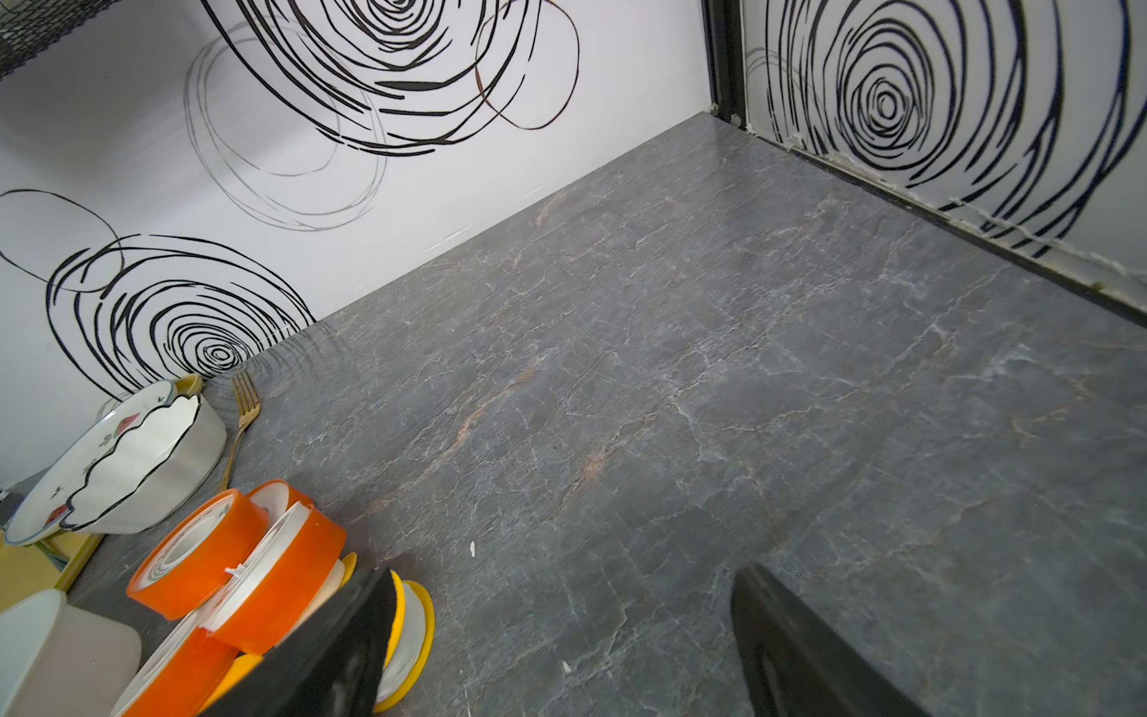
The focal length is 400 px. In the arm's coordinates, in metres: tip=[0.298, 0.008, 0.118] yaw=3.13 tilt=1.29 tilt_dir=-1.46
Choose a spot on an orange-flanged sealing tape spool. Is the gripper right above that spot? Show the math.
Orange-flanged sealing tape spool: pixel (217, 536)
Spot straight below the gripper: (673, 678)
Error right in the image ≈ -0.252 m
Error up in the image ≈ 0.071 m
Image right, in the arm's axes = (cos(yaw), sin(yaw)) = (cos(3.13), sin(3.13)) = (-1.000, 0.012)
Image up, in the arm's axes = (-sin(yaw), cos(yaw)) = (-0.012, -1.000)
Move = error right * image right + error up * image up = -0.252 * (-1.000, 0.012) + 0.071 * (-0.012, -1.000) = (0.251, -0.074) m
Target = tip + move = (0.298, 0.008) + (0.251, -0.074) = (0.549, -0.066) m
Distance to move = sqrt(0.251^2 + (-0.074)^2) = 0.262 m
Lined up (within 0.02 m)? 0.262 >= 0.02, so no
